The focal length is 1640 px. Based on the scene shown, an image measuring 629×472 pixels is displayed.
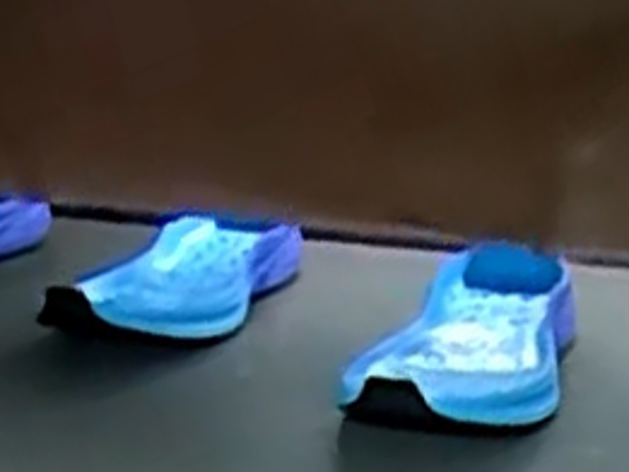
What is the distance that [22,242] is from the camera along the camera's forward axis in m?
1.141

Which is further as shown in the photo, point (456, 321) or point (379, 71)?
point (456, 321)

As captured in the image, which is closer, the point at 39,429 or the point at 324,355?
the point at 39,429

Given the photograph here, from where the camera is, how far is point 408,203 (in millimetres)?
251

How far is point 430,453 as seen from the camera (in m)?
0.794

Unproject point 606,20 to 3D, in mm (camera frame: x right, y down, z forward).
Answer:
(40, -30, 232)

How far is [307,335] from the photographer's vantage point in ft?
3.240

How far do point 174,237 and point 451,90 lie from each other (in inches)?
32.69

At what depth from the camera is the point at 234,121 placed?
260 millimetres

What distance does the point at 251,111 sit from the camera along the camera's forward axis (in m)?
0.260

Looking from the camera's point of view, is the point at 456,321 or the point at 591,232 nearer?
the point at 591,232

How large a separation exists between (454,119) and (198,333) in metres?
0.724

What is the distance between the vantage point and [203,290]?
99.1 cm

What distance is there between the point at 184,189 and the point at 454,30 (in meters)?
0.049

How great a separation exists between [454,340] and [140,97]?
0.656m

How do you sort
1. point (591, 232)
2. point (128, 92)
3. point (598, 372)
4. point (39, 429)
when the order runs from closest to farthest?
point (591, 232) → point (128, 92) → point (39, 429) → point (598, 372)

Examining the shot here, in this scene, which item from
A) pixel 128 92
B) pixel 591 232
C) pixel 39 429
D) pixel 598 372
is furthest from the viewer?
pixel 598 372

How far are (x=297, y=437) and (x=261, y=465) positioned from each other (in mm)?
44

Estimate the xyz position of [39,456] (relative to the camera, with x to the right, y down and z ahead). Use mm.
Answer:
(-133, 107, 782)

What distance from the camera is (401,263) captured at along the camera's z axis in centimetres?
110.2

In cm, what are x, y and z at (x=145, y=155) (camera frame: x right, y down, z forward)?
(-2.7, -1.3, 26.2)

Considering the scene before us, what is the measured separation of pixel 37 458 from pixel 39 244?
1.292 ft

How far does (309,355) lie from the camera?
950mm
